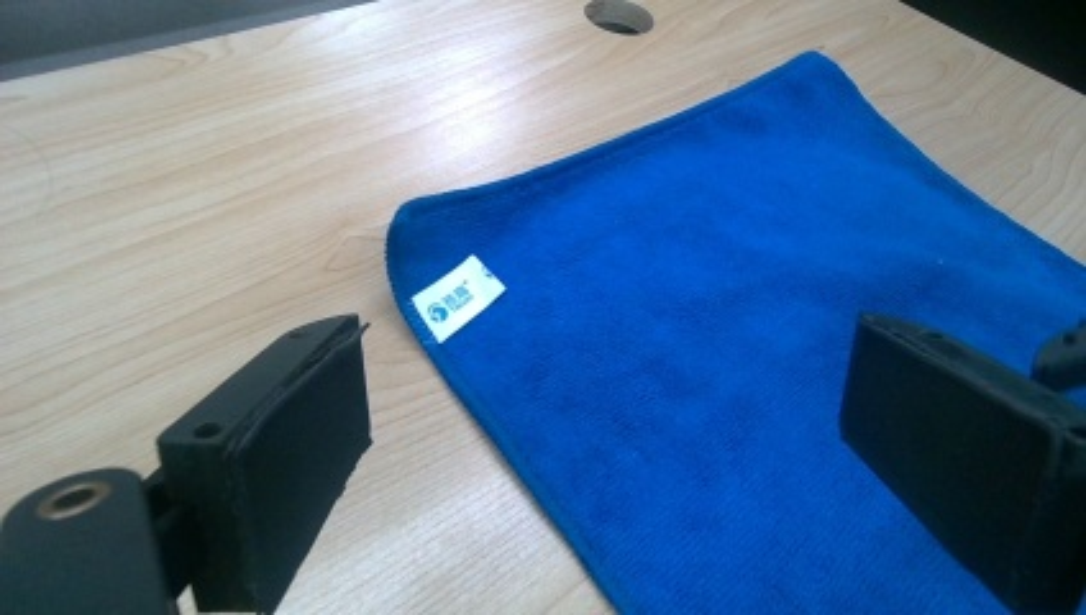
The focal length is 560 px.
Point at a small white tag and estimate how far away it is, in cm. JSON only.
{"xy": [454, 301], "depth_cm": 22.1}
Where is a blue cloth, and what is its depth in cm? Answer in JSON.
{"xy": [692, 249], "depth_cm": 25.5}
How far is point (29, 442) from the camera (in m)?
0.173
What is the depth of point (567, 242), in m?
0.247
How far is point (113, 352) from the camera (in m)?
0.193
